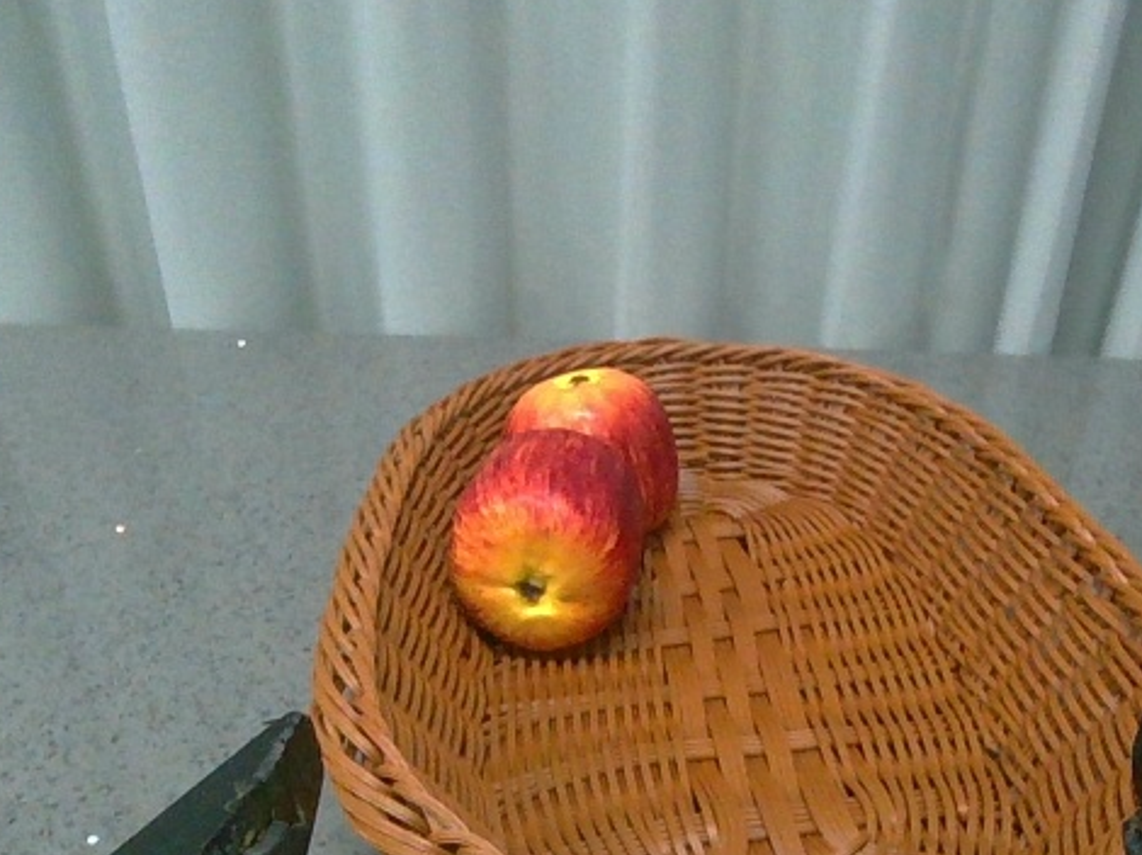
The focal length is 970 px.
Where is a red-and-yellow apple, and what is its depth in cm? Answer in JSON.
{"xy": [552, 516], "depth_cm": 30.4}
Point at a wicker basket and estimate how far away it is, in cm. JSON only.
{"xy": [795, 824], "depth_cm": 27.0}
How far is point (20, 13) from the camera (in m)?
0.60
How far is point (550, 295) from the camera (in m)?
0.68
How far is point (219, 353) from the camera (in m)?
0.64
